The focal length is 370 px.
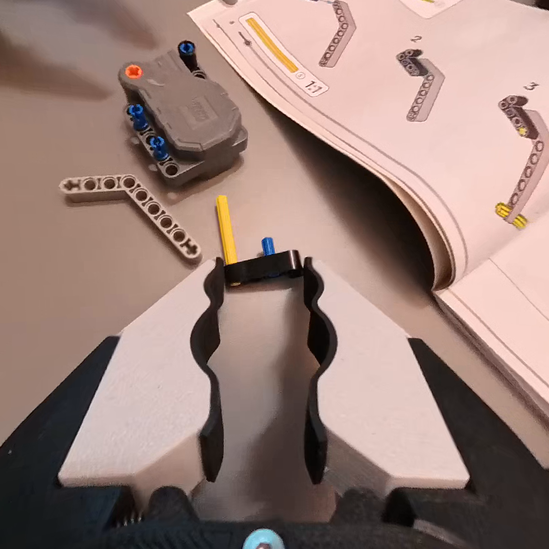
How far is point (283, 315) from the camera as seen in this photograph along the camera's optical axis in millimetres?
153

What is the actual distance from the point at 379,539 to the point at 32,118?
0.661ft

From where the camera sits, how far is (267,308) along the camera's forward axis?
0.504 feet

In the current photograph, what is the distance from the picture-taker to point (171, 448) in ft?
0.21

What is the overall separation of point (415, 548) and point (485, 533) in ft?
0.04

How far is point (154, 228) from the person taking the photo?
0.521 ft

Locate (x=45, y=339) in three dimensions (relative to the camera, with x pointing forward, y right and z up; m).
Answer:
(0.142, -0.091, -0.026)

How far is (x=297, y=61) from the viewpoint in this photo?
187 mm

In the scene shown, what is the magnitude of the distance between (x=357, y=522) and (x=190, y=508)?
1.02 inches

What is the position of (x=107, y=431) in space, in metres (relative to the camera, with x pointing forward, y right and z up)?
(0.067, -0.032, -0.030)

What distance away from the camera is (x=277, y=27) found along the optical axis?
194 millimetres

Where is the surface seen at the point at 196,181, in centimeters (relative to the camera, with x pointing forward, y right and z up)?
(16.7, -3.6, 4.1)

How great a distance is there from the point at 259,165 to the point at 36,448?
139mm

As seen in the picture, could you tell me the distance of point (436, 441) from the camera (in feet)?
0.22

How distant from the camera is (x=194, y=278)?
0.12 metres

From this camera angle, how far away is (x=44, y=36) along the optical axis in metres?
0.18
